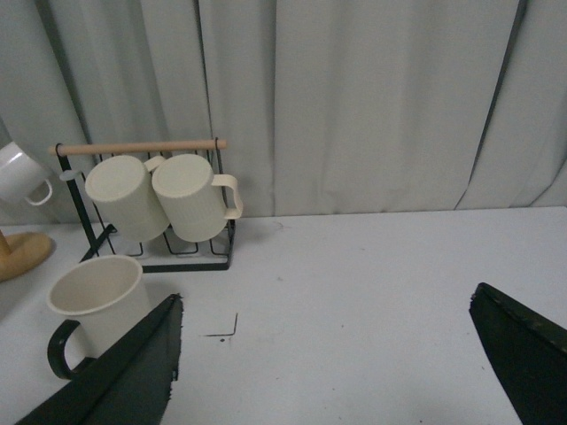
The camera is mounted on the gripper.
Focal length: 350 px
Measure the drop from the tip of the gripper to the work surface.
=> approx. 26.3 cm
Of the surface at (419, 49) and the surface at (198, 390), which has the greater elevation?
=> the surface at (419, 49)
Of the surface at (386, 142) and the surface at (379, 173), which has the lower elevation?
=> the surface at (379, 173)
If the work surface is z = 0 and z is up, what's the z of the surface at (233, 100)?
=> approx. 21.9 cm
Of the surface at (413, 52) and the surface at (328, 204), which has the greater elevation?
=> the surface at (413, 52)
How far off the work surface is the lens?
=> approx. 33.4 cm
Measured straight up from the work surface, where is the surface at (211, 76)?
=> approx. 25.6 cm
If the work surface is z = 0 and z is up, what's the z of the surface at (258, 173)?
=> approx. 9.5 cm
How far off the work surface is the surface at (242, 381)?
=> approx. 0.0 cm
